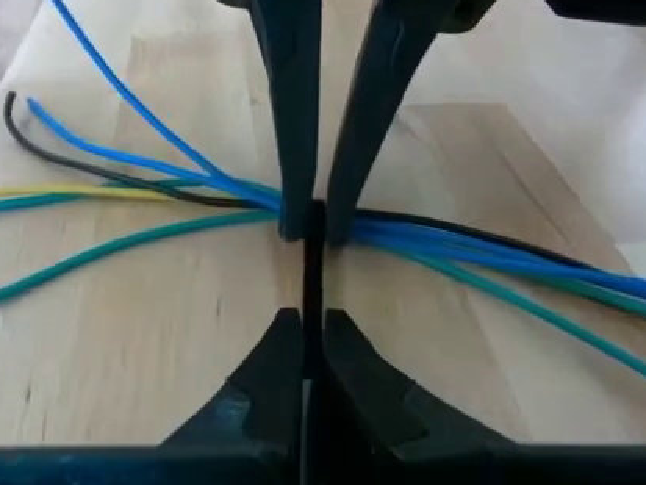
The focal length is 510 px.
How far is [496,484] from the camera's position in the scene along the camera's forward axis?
0.126 ft

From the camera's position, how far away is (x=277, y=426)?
2.43 inches

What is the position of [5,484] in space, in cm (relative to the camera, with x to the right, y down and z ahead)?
(-2.2, 1.7, 3.2)

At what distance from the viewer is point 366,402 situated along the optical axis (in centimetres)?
6.9

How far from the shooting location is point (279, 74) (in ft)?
0.382

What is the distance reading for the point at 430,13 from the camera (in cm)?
11.3

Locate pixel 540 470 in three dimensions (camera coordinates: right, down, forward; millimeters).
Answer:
(15, 16, 37)

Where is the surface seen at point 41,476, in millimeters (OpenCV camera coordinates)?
(-19, 16, 32)

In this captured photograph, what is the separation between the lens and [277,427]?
0.061 m

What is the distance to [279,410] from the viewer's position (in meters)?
0.065

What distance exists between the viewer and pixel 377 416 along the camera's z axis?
66 mm

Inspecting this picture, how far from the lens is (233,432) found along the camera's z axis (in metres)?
0.059
